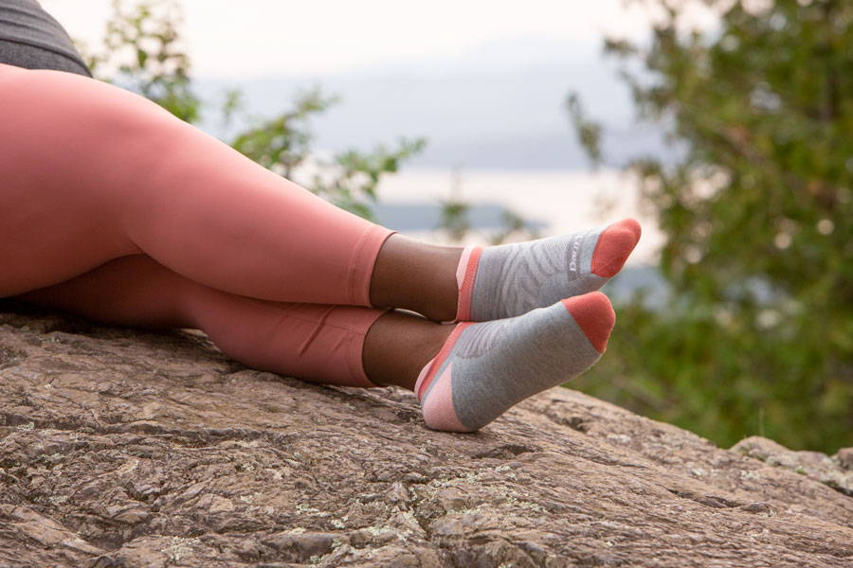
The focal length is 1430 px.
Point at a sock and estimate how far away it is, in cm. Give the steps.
Location: (512, 360)
Edge pixels: (421, 405), (612, 310)
Span in the image = √((612 - 421)² + (405 - 310)²) = 213 px
True span ≈ 21.3 cm
Distance from the camera = focal length · true span / span in the image = 1430 · 21.3 / 213 = 143.0 cm
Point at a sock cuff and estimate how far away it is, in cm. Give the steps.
Location: (466, 281)
Edge pixels: (461, 321), (471, 246)
Span in the image = √((471 - 461)² + (321 - 246)²) = 76 px
True span ≈ 7.9 cm
Distance from the camera = focal length · true span / span in the image = 1430 · 7.9 / 76 = 148.6 cm
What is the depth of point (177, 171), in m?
1.458
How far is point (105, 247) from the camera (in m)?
1.523
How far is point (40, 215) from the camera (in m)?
1.483
